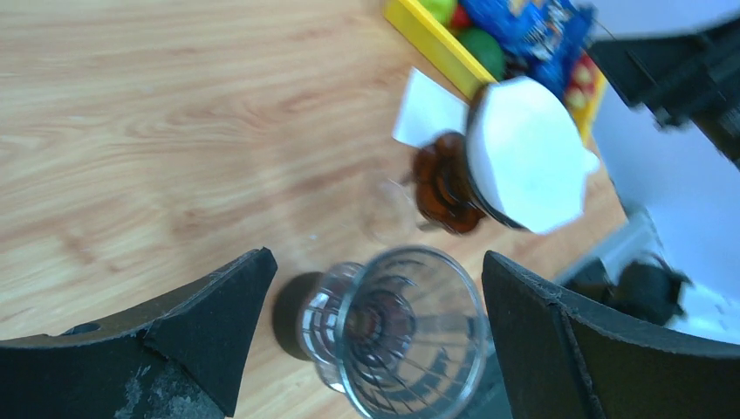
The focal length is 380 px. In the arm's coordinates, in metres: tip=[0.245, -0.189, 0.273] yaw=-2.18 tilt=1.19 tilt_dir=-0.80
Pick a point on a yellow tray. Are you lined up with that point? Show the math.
Yellow tray: pixel (430, 37)
Spot straight below the gripper: (258, 289)
Error right in the picture ≈ 0.187 m
Error up in the picture ≈ 0.334 m
Picture right, in the arm's axes = (cos(yaw), sin(yaw)) = (cos(-2.18), sin(-2.18)) = (-0.572, -0.820)
Picture up, in the arm's axes = (-sin(yaw), cos(yaw)) = (0.820, -0.572)
Move = error right * picture right + error up * picture up = 0.187 * (-0.572, -0.820) + 0.334 * (0.820, -0.572) = (0.167, -0.344) m
Target = tip + move = (0.245, -0.189) + (0.167, -0.344) = (0.412, -0.533) m
Distance to move = sqrt(0.167^2 + (-0.344)^2) = 0.382 m
Lined up (within 0.02 m)? 0.382 >= 0.02, so no
